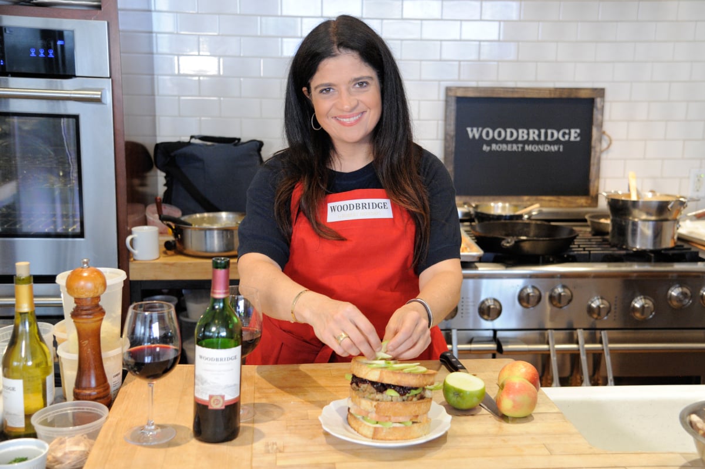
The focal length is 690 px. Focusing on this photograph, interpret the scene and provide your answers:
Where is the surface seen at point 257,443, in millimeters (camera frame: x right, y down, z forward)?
(-174, 386, 1271)

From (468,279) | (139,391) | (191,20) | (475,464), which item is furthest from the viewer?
(191,20)

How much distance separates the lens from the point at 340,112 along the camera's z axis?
187 centimetres

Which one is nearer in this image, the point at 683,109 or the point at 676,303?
the point at 676,303

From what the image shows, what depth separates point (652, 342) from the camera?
2.81 metres

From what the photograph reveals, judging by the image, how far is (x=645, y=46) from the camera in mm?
3432

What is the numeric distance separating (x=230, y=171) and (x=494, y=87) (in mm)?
1362

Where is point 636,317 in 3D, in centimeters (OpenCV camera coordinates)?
(114, 34, 277)

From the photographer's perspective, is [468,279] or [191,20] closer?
[468,279]

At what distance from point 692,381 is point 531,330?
78cm

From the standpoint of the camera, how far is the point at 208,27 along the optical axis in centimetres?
324

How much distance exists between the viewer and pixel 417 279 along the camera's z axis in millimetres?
2021

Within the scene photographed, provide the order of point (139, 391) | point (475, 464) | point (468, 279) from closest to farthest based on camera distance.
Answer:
point (475, 464), point (139, 391), point (468, 279)

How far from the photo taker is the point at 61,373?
147 cm

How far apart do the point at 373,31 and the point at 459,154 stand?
1642 millimetres

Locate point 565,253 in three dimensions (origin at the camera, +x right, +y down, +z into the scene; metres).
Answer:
(0.88, 0.08, 2.83)

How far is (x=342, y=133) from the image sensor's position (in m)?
1.90

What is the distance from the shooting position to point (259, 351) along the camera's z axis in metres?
2.02

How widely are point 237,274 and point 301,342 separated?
2.76 feet

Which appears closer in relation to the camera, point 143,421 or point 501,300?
point 143,421

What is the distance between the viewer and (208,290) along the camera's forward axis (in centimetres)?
284

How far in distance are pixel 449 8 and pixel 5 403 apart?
2725 mm

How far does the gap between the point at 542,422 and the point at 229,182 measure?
2.11 meters
